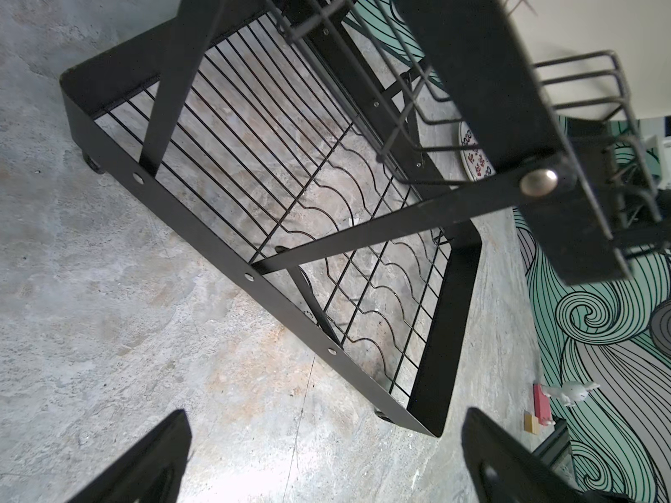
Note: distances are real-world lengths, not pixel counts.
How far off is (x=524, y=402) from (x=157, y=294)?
2.236ft

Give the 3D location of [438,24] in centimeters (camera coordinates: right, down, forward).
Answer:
(2.4, -4.9, 6.7)

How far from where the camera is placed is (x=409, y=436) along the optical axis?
1.198 ft

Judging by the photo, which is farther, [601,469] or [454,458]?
[601,469]

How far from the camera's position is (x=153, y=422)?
0.675ft

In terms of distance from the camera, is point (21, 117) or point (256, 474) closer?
point (21, 117)

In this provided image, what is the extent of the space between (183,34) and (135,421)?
9.13 inches

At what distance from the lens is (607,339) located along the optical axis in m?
0.65

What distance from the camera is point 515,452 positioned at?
0.07m

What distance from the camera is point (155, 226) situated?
232mm

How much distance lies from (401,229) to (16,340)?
0.24 metres

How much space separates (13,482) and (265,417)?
16.2 cm

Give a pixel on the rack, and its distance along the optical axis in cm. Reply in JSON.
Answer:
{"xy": [277, 196], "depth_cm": 30.4}

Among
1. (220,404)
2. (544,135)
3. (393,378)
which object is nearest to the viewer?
(544,135)

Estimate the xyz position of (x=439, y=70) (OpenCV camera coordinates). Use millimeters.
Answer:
(26, -43, 73)

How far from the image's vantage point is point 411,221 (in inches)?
4.35

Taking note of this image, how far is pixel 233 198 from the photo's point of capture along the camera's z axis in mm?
273

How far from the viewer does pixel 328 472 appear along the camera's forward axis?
0.936ft
